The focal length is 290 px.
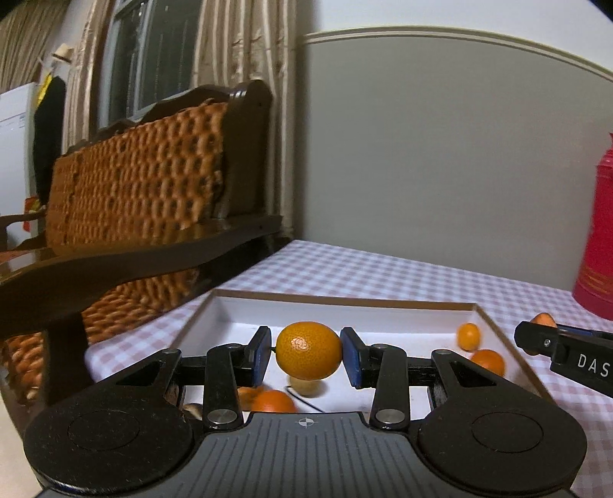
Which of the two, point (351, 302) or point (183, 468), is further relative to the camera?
point (351, 302)

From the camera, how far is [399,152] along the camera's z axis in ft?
1.912

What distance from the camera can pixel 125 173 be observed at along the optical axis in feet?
2.438

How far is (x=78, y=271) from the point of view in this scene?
25.5cm

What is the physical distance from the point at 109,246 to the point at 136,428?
0.362m

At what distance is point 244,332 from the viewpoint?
326mm

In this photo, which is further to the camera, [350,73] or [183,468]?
[350,73]

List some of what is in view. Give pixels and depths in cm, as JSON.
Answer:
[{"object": "round orange fruit", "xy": [308, 351], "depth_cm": 13.2}, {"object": "white tray", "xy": [491, 328], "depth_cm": 27.1}, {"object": "checked worktop", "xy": [383, 276], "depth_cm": 50.9}]

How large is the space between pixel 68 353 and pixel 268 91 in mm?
665

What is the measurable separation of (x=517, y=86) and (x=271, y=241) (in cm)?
70.9

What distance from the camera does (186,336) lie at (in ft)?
0.827

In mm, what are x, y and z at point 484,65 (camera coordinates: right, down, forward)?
(392, -437, 421)

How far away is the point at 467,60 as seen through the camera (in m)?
0.437

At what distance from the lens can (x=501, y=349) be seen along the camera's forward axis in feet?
0.797

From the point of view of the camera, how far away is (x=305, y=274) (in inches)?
19.96

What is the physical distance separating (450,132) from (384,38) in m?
0.280

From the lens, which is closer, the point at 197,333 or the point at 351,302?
the point at 197,333

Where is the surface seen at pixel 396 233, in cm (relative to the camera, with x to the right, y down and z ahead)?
(20.9, -7.0, 63.9)
